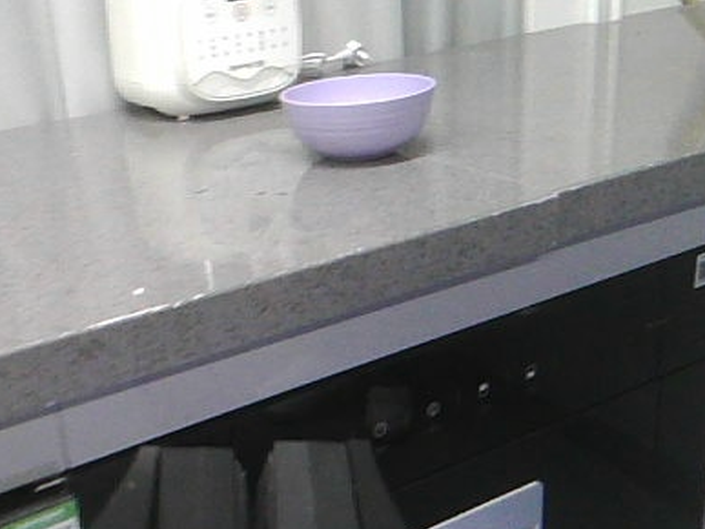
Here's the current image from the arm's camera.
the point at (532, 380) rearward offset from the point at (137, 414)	193 millimeters
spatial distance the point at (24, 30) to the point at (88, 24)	76 millimeters
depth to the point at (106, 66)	1101 millimeters
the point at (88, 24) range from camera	1075 millimeters
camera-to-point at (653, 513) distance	873 millimeters
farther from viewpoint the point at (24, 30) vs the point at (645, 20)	The point at (645, 20)
